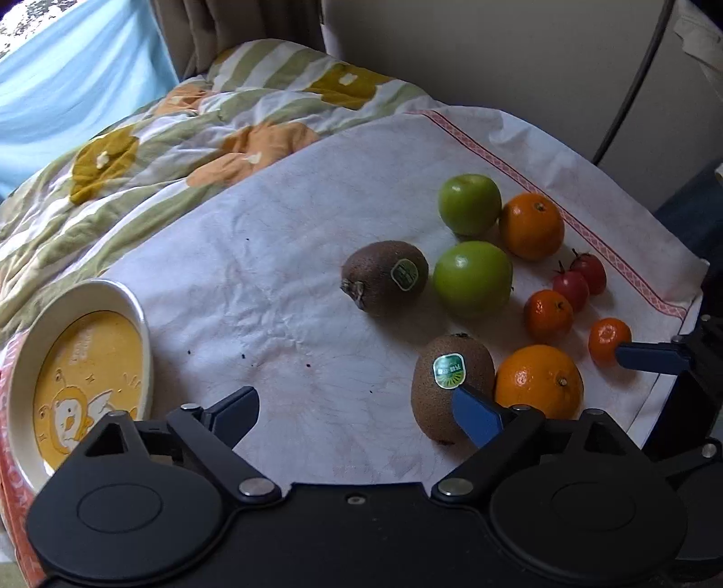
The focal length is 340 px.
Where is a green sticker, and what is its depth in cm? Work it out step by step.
Position in the image: (448, 368)
Endpoints: (434, 374), (465, 368)
Size in pixels = sqrt((465 - 434)**2 + (374 - 368)**2) = 32 px
Real size ~ 1.8 cm
Depth = focal length * real size / size in pixels = 340 * 1.8 / 32 = 19.1 cm
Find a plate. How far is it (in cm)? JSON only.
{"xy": [84, 364], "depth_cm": 22.5}
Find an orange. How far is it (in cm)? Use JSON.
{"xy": [541, 376], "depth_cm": 16.6}
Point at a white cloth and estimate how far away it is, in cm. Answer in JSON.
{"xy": [242, 299], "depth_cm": 25.6}
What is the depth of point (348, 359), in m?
0.23
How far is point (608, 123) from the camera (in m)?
0.50
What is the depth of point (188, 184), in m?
0.58
